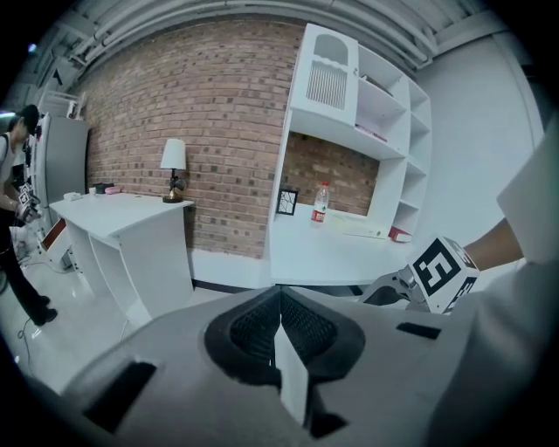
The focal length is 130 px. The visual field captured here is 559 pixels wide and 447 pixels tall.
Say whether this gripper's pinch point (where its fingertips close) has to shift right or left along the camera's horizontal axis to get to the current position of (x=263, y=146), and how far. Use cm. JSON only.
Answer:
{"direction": "left", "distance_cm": 10.8}

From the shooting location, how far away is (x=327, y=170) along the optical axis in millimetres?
834

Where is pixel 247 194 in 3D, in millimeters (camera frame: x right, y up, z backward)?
(-208, 191, -843)

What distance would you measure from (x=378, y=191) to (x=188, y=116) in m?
1.398

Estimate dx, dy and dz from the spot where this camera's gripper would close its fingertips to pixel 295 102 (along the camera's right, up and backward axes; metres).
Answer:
(0.059, 0.547, -0.315)

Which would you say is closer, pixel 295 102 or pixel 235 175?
pixel 295 102

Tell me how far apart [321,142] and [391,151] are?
1.422ft

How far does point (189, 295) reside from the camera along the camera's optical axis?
85.4 centimetres

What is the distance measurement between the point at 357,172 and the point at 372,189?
0.666ft

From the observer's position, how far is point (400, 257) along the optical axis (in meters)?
0.441

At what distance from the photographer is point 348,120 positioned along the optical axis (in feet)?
1.502

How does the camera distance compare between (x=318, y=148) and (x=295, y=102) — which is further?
(x=318, y=148)

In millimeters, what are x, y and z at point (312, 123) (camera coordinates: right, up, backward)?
(163, 492, -548)

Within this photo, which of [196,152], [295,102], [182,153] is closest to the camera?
[295,102]

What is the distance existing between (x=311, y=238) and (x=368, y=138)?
0.593 m

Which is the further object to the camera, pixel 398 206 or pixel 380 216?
pixel 398 206

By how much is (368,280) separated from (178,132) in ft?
4.096

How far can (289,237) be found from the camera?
471 millimetres

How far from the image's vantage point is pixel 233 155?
0.759 m

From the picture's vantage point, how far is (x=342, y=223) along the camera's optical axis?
2.080 feet

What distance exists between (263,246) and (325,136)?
2.767 feet

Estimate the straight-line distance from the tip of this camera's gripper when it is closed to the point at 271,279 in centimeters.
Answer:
15.7

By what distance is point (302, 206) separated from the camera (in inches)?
32.49

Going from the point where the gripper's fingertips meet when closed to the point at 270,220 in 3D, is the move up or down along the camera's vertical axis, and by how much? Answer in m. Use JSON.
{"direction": "up", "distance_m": 0.066}

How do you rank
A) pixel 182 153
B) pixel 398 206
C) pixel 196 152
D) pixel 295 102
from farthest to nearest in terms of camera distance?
pixel 398 206
pixel 196 152
pixel 182 153
pixel 295 102

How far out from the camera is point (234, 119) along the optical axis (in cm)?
68.4

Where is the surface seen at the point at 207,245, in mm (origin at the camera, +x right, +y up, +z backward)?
(-550, -174, -931)
